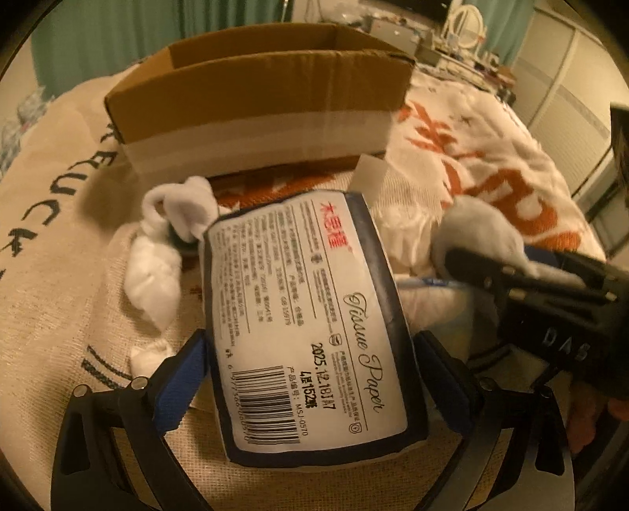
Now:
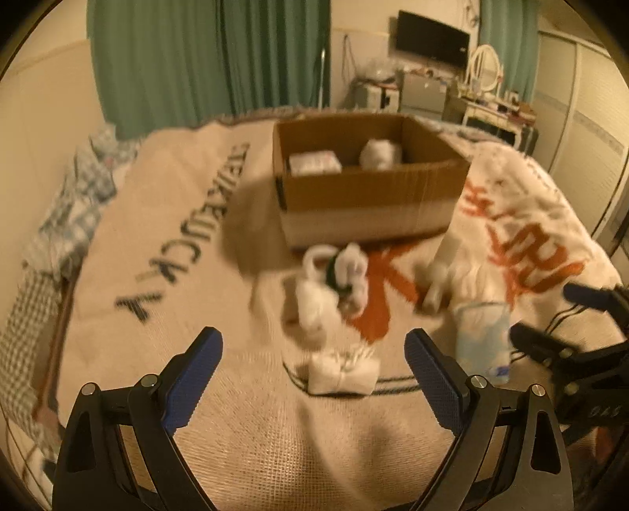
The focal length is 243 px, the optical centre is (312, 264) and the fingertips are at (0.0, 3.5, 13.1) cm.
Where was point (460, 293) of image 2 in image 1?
[391, 251]
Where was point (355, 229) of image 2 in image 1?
[223, 155]
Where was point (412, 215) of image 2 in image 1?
[313, 131]
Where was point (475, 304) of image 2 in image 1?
[414, 281]
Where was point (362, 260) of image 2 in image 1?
[205, 199]
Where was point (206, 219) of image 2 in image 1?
[80, 169]
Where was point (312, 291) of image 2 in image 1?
[141, 253]
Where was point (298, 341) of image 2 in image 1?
[136, 323]
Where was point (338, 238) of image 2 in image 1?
[201, 171]
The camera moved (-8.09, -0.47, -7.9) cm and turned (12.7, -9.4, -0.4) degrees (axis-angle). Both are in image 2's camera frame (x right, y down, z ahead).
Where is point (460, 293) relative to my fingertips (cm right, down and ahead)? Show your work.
In image 1: (391, 251)
Lens distortion: too large to triangulate
Depth ≈ 20.0 cm
Right of the camera ≈ 14.3 cm
Down from the camera ≈ 2.8 cm
Offset = (right, down, depth) − fingertips = (14.3, 2.8, 20.0) − (0.0, 3.5, 13.1) = (14.3, -0.7, 6.9) cm
Is that point where the fingertips would close? no
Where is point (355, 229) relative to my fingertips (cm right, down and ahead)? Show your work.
In image 1: (223, 155)
Lens distortion: too large to triangulate
Depth ≈ 24.7 cm
Right of the camera = (x − centre x) × depth ÷ focal length = (355 − 312) × 24.7 ÷ 243 = 4.4 cm
Down from the camera = (y − centre y) × depth ÷ focal length = (229 − 264) × 24.7 ÷ 243 = -3.6 cm
Offset = (right, down, depth) − fingertips = (4.4, -3.6, 24.7) − (0.0, 3.5, 13.1) = (4.4, -7.1, 11.6) cm
Is that point where the fingertips would close? no
